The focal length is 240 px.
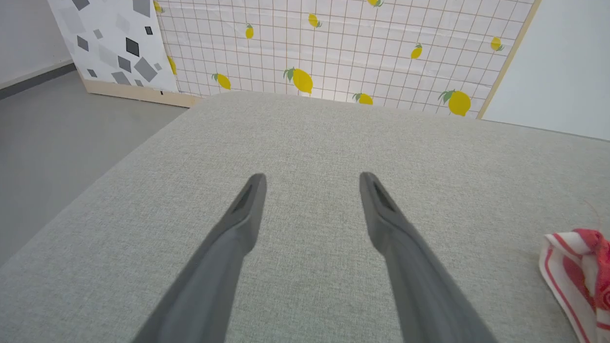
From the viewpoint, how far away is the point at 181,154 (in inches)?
11.79

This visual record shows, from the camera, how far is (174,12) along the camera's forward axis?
841 mm

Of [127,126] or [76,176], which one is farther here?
[127,126]

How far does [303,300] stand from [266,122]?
255mm

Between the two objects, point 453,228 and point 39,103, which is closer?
point 453,228

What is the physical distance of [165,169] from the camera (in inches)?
10.91

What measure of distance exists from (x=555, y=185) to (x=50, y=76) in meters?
2.222

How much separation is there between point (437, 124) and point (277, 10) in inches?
27.17

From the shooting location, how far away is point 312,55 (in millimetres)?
852

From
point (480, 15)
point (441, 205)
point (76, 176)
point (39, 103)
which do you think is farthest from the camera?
point (39, 103)

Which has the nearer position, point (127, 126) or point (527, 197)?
point (527, 197)

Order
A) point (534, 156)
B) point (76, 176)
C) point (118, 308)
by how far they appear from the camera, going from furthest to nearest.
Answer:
point (76, 176) → point (534, 156) → point (118, 308)

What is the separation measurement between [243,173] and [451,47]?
2.751 feet

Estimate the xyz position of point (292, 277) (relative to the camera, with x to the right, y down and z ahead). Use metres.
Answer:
(-0.010, 0.081, 0.185)

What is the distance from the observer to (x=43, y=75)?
1304mm

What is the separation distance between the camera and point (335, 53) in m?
0.833

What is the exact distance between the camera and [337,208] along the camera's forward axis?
23.2 centimetres

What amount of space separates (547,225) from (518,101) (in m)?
1.075

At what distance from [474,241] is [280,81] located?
88.1cm

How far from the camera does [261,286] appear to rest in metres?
0.179

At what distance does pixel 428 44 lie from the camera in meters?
0.761

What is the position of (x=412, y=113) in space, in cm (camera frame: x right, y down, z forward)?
(18.7, -10.2, 41.2)

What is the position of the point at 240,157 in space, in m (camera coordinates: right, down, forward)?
(-0.079, -0.018, 0.290)
